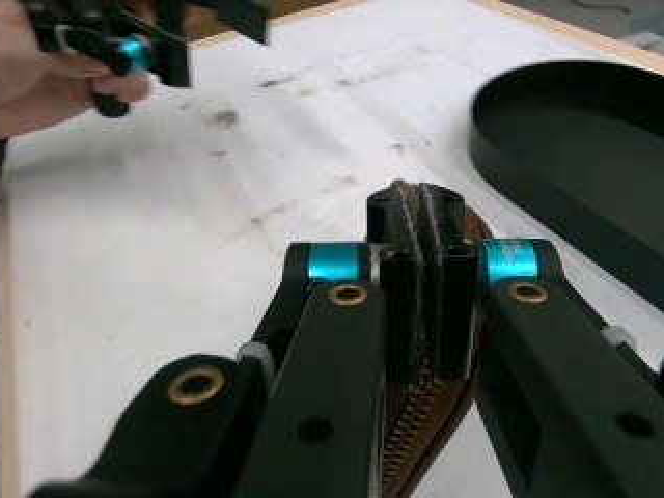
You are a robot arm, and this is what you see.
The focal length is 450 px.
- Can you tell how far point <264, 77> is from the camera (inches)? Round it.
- 17 in
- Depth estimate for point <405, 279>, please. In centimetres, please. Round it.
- 9 cm
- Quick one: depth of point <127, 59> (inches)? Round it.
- 8 in
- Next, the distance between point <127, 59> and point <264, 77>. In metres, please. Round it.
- 0.24 m
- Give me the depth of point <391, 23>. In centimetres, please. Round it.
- 51 cm
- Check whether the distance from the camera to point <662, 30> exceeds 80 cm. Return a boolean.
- True
